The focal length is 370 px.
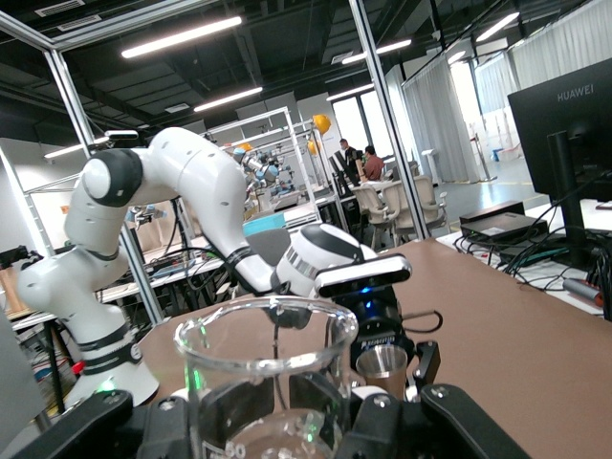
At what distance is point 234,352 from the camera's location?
12.8cm

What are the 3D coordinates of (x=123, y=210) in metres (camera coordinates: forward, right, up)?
(0.755, -0.378, 0.041)

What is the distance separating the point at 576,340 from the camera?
2.063 ft

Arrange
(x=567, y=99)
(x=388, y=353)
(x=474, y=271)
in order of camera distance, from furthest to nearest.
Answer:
1. (x=474, y=271)
2. (x=567, y=99)
3. (x=388, y=353)

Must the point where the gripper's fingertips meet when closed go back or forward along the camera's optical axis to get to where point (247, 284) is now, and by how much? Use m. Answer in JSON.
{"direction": "forward", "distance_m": 0.443}

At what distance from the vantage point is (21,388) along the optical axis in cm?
152.0

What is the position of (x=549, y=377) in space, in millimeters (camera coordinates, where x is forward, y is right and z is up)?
(564, 371, -225)

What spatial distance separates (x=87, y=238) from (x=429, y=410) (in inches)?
32.67

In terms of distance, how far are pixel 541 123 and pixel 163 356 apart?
128.4 centimetres

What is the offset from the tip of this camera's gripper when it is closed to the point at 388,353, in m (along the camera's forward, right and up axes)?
(0.164, 0.082, -0.049)

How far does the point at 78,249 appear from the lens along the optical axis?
2.617 ft

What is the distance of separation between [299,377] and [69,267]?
83.9cm

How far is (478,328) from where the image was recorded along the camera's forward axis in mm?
756

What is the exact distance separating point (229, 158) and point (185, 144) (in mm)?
77

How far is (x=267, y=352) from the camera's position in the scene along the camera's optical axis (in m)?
0.136

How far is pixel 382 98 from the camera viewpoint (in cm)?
143.1

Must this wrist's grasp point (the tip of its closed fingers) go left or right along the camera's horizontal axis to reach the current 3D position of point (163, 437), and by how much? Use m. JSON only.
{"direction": "left", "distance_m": 0.028}

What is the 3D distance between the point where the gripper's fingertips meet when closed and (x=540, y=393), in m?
0.547

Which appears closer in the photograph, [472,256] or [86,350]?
[86,350]

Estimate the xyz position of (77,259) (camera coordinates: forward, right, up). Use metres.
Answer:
(0.786, -0.493, -0.061)

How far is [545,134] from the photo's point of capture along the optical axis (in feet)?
3.238

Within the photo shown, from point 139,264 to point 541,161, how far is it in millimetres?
1471

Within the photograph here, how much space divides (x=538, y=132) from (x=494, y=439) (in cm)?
114.7

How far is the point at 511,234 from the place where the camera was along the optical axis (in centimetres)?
115.1

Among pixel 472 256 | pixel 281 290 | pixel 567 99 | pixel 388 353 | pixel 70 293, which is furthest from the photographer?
pixel 472 256

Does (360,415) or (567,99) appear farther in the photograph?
(567,99)
